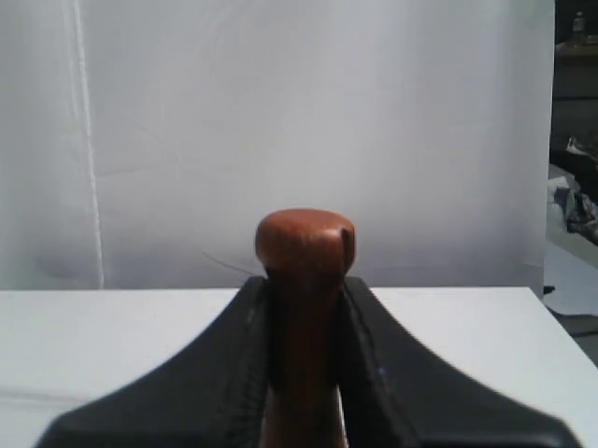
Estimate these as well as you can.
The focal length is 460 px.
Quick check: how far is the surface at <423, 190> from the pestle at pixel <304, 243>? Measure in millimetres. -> 569
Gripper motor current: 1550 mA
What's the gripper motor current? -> 1550 mA
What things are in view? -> A smooth reddish-brown object with a rounded top, dark gripper fingers, a white table, a pale grey sheet behind it, and some clutter at the right edge.
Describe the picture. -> A smooth reddish-brown object with a rounded top stands upright between blurry dark gripper fingers, in front of a white table.
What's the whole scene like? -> A gripper's dark fingers come up from the bottom of the view around an upright brown object with a bulbous top. Beyond it is a mostly bare white tabletop with a pale grey sheet hanging behind it. At the right edge, past the sheet, there are some dark, cluttered things.
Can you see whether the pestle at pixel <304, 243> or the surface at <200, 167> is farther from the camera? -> surface at <200, 167>
